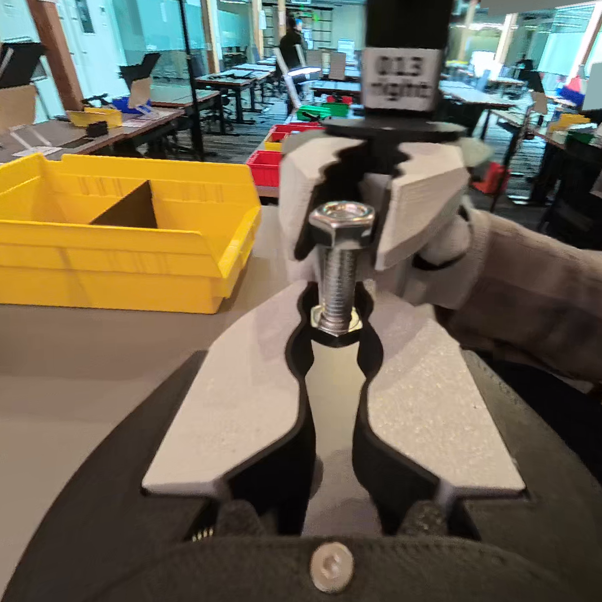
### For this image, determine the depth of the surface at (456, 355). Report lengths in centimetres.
8.7 centimetres.

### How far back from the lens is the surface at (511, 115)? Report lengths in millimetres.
3992 millimetres.

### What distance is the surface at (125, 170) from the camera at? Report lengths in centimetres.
52.2 centimetres.

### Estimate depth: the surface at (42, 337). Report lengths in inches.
14.8 inches.

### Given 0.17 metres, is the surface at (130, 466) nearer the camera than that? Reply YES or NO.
YES.

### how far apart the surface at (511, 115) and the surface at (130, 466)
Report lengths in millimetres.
5097 millimetres.

